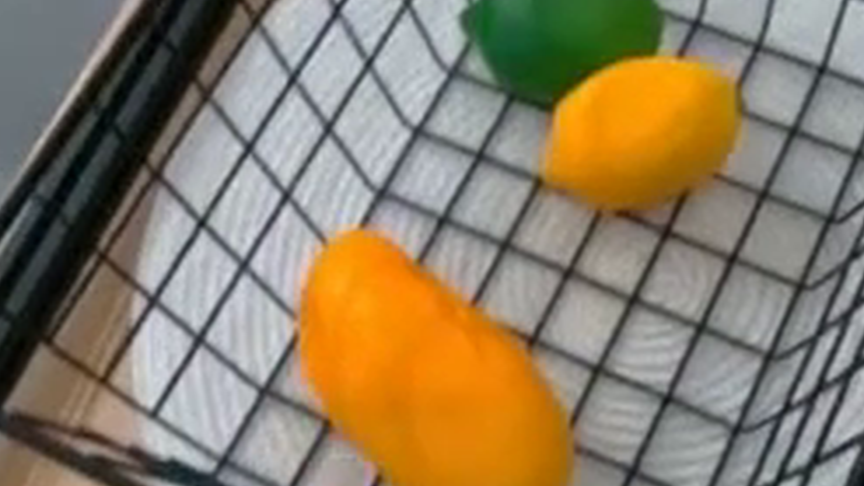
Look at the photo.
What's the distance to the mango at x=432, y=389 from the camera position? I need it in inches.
approximately 13.2 inches
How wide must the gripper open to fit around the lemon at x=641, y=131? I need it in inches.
approximately 2.4 inches
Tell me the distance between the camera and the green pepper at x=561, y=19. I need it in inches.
approximately 15.5 inches
